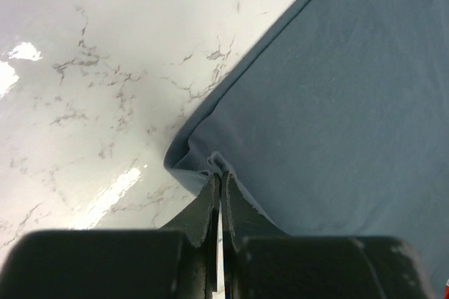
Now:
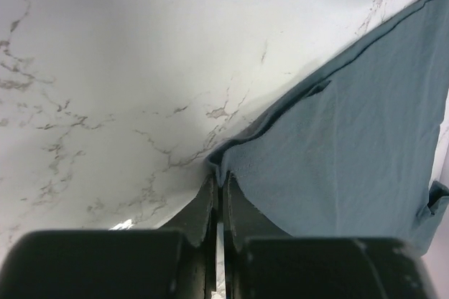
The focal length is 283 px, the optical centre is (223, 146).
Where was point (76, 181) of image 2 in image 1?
[136, 114]
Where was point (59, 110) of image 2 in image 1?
[115, 72]
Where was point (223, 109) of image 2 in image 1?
[219, 51]
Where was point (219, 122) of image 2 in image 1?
[218, 61]
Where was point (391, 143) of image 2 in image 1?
[408, 51]
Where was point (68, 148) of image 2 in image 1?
[126, 94]
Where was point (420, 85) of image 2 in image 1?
out of view
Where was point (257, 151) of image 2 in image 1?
[257, 78]
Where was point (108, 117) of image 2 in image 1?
[143, 72]
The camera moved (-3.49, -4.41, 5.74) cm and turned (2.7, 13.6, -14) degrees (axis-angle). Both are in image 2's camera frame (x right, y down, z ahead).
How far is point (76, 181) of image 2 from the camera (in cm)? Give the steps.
Same point in image 1: (136, 114)
Lens distortion: small
Corrected for the turn = (136, 114) rotated by (-2.7, -13.6, 14) degrees = (67, 94)
Shift in y = 94 - 181 = -87 px
Pixels from centre = 94 - 146 = -52 px
Depth = (focal length * move down - pixels from centre * move ahead) / shift = (283 * (-4.41) - (-52) * 5.74) / (-87) = (-1248.03 - (-298.48)) / (-87) = -949.55 / (-87) = 10.9 cm
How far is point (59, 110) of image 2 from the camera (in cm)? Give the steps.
Same point in image 1: (115, 72)
Lens distortion: small
Corrected for the turn = (115, 72) rotated by (-2.7, -13.6, 14) degrees = (55, 43)
Shift in y = 43 - 110 = -67 px
Pixels from centre = 43 - 146 = -103 px
Depth = (focal length * move down - pixels from centre * move ahead) / shift = (283 * (-4.41) - (-103) * 5.74) / (-67) = (-1248.03 - (-591.22)) / (-67) = -656.81 / (-67) = 9.8 cm
